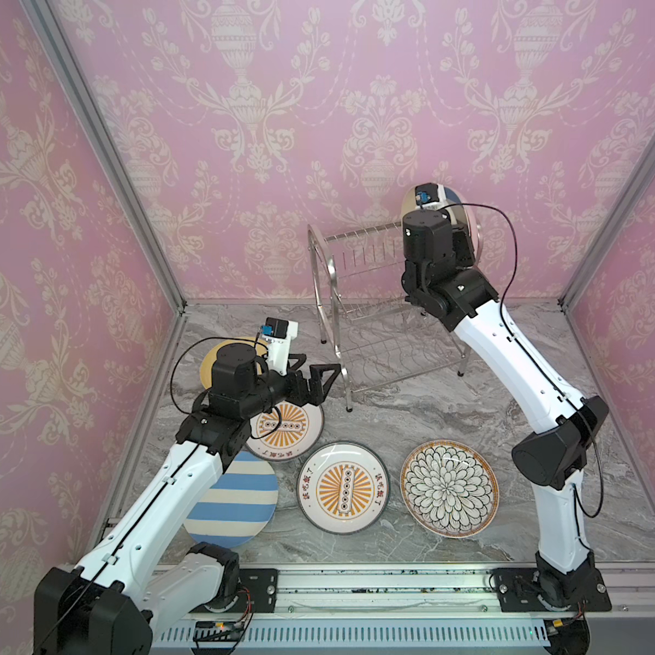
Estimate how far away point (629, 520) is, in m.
0.837
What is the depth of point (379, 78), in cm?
80.7
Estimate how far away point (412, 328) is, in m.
1.174
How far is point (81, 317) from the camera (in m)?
0.842
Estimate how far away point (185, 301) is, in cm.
127.4
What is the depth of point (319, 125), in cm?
87.0
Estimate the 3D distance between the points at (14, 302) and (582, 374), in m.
1.244
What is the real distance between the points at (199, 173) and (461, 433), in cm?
87.4
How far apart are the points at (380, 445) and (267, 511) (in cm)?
28.5
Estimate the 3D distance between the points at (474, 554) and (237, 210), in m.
0.953
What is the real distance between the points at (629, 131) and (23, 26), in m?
1.178
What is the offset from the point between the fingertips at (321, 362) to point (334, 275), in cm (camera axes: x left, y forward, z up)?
-2.5, -0.5, 16.3
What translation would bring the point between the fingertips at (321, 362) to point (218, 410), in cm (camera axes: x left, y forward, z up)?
14.0, -16.2, -6.3
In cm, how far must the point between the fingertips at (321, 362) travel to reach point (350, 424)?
27.5
